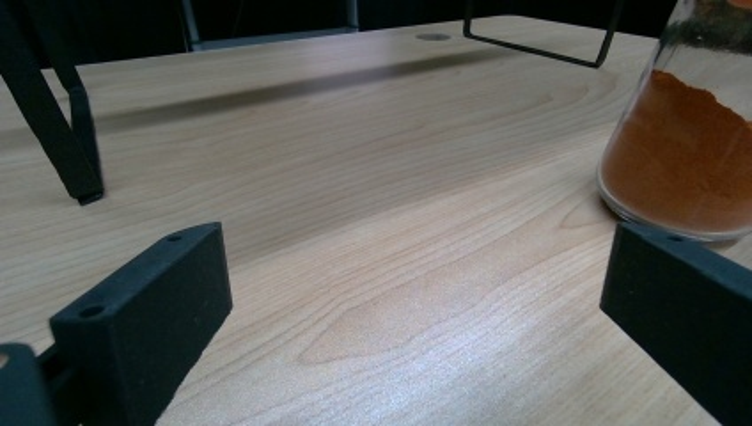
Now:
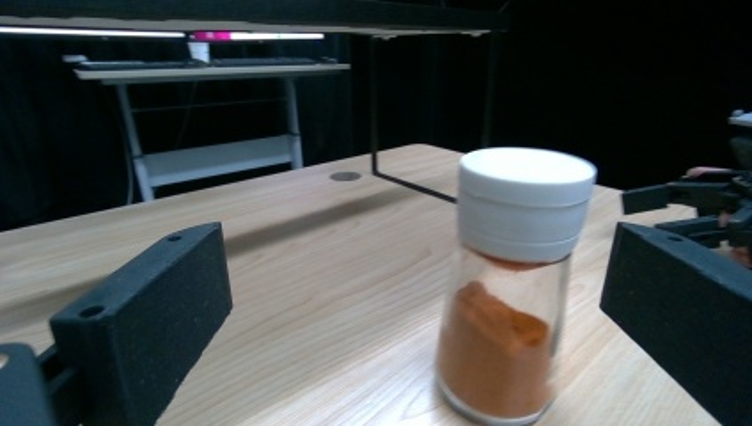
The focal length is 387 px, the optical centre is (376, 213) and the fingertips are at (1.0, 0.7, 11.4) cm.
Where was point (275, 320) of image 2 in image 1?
[386, 140]
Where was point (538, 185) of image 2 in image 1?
out of view
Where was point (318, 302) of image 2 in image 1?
[431, 129]
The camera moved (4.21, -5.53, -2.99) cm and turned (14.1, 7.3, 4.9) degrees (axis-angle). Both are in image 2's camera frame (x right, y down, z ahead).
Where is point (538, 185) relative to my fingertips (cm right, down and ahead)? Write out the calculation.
Match in image 1: out of view, so can't triangulate
Depth ≈ 16.9 cm
Right of the camera = (x − centre x) × depth / focal length = (538 − 376) × 16.9 / 387 = 7.1 cm
Down from the camera = (y − centre y) × depth / focal length = (185 − 213) × 16.9 / 387 = -1.2 cm
Offset = (right, down, depth) − fingertips = (7.1, -1.2, 16.9) − (1.0, 0.7, 11.4) = (6.1, -1.9, 5.5) cm
Between the fingers? no
